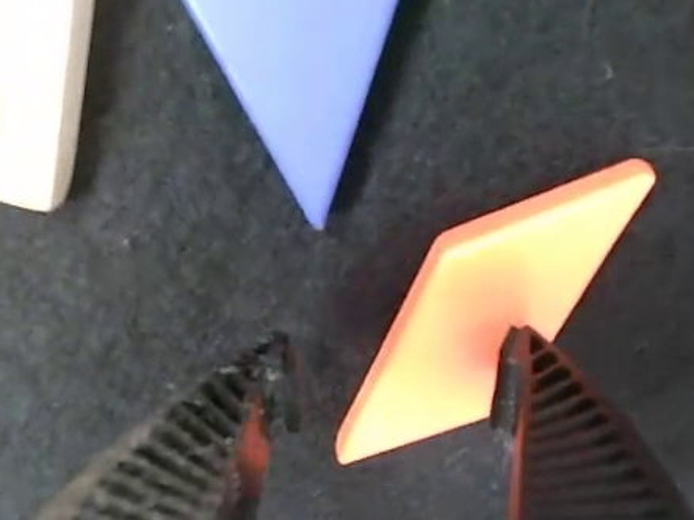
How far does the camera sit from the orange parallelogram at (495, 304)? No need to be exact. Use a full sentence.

Relative to the camera, the orange parallelogram at (495, 304) sits at a depth of 122 mm.

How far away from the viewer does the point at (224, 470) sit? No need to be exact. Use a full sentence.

The z-distance from the camera to the point at (224, 470) is 95 mm.

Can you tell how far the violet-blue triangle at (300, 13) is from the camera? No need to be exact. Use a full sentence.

The z-distance from the camera to the violet-blue triangle at (300, 13) is 102 mm.

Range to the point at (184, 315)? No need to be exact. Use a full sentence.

The depth at the point at (184, 315) is 131 mm.

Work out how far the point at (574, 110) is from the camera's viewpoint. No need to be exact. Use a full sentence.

The distance from the camera to the point at (574, 110) is 115 mm.

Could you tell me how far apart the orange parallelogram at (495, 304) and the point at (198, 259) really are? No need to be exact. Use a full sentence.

The distance separating the orange parallelogram at (495, 304) and the point at (198, 259) is roughly 53 mm.

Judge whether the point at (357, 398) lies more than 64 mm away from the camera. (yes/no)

Yes.

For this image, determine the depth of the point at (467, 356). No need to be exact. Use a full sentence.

From where the picture was taken, the point at (467, 356) is about 127 mm away.

